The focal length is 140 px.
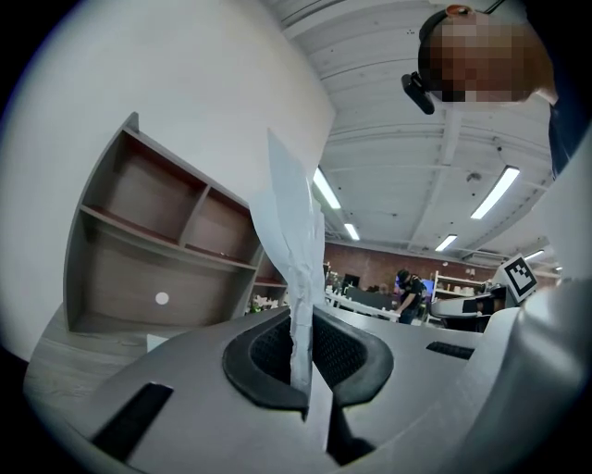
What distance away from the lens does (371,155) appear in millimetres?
1771

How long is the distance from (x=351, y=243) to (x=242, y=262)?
5122 millimetres

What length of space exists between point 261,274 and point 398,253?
5.413 metres

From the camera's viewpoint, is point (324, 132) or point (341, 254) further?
point (341, 254)

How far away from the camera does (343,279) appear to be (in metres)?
2.903

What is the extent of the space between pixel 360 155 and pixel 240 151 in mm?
1961

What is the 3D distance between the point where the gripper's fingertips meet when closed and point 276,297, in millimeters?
734

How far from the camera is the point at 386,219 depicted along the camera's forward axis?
336.9 centimetres

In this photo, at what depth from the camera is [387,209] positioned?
2.929m

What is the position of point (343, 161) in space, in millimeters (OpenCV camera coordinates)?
(740, -1253, 2081)

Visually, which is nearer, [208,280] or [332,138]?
[208,280]

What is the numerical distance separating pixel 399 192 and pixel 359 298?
2124 millimetres

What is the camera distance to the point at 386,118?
1.152 meters

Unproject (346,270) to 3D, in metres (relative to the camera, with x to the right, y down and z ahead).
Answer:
(1.829, 1.276, 5.131)

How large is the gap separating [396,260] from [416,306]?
2.910 m

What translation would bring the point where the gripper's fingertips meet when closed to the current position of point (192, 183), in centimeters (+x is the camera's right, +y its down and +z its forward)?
(-35.3, -22.9, 26.7)

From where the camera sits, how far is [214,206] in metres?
0.509

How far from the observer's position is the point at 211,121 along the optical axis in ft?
1.338

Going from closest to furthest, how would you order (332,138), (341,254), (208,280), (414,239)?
(208,280), (332,138), (414,239), (341,254)

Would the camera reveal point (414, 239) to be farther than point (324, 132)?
Yes

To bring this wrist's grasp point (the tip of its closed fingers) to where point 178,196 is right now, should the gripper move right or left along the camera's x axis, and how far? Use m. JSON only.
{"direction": "left", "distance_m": 0.408}

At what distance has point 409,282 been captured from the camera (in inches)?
89.55

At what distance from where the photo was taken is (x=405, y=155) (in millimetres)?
1500

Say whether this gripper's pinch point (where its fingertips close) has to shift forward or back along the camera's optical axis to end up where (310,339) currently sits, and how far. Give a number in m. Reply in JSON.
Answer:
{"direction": "back", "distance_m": 0.020}

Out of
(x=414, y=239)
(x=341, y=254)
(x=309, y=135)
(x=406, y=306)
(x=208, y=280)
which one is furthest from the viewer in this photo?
(x=341, y=254)

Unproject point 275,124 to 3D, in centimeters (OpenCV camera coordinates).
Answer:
(-13.4, -64.5, 66.5)

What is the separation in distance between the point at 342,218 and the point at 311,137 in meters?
3.341
